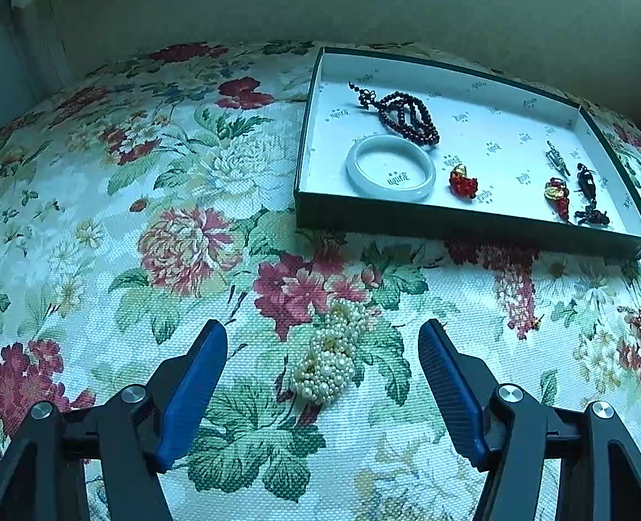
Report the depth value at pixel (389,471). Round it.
The camera is 15 cm from pixel (389,471).
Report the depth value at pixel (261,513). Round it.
The camera is 13 cm from pixel (261,513).
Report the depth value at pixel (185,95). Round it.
The camera is 33 cm from pixel (185,95).
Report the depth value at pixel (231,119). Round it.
The camera is 28 cm from pixel (231,119).
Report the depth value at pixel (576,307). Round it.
The camera is 20 cm from pixel (576,307).
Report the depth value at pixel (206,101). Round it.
The camera is 31 cm from pixel (206,101).
